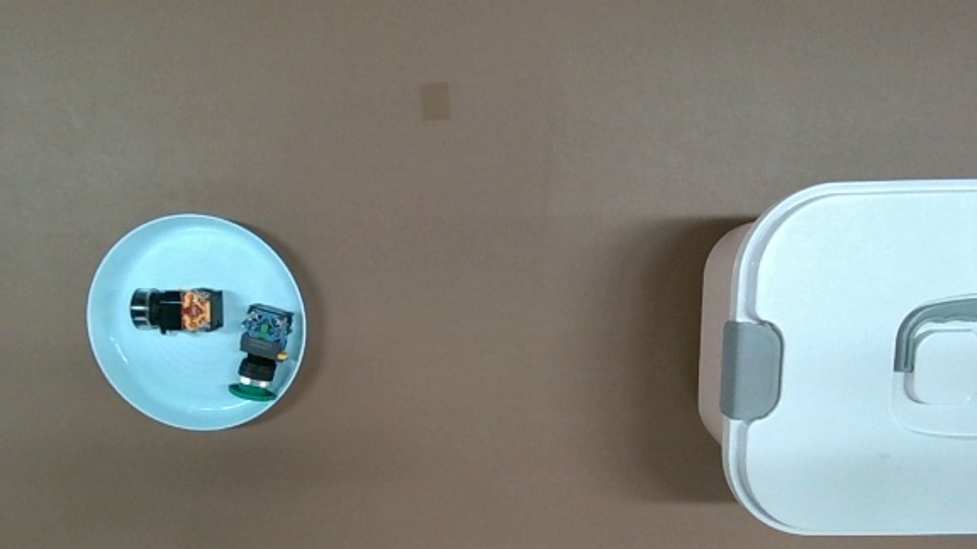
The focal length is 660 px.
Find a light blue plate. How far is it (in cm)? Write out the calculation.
Pixel: (173, 377)
Edge pixels: (195, 216), (195, 429)
Span in the image = 429 − 216 = 213 px
Physical span ≈ 18.4 cm
Distance from the camera = focal length × physical span / span in the image = 660 × 18.4 / 213 = 57.0 cm
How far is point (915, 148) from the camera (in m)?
0.551
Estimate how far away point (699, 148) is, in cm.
55.1
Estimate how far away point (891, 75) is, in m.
0.542
